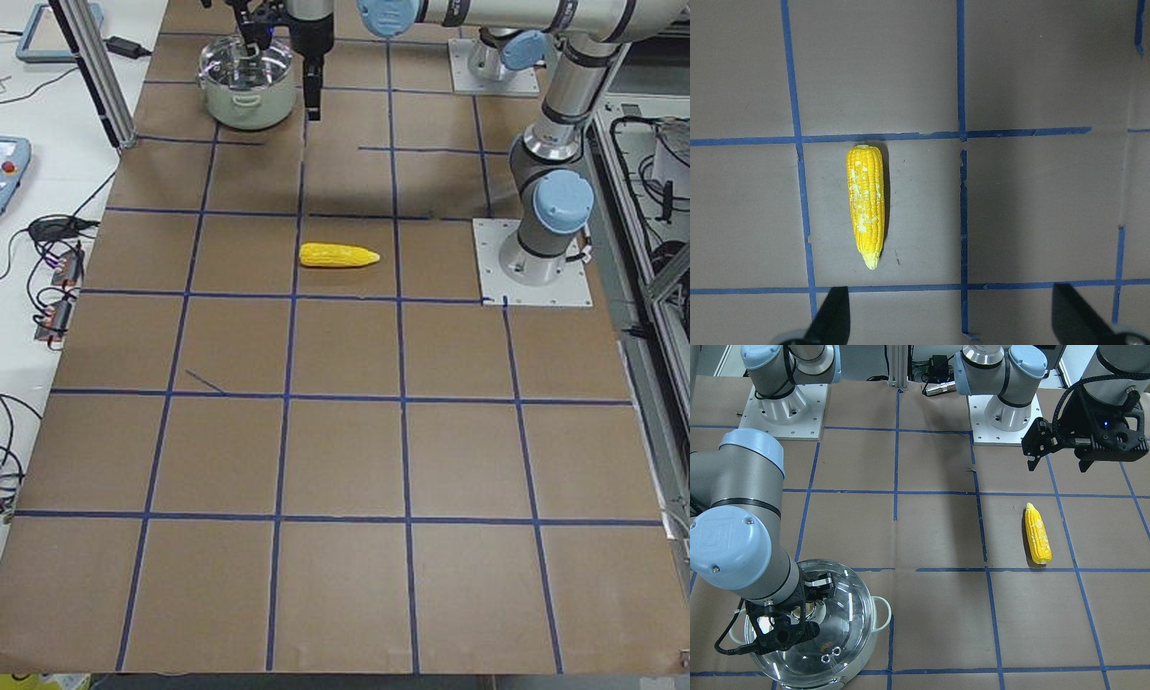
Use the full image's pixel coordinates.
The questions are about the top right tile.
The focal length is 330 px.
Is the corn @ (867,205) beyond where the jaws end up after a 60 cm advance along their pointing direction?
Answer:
no
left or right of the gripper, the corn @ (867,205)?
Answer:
left
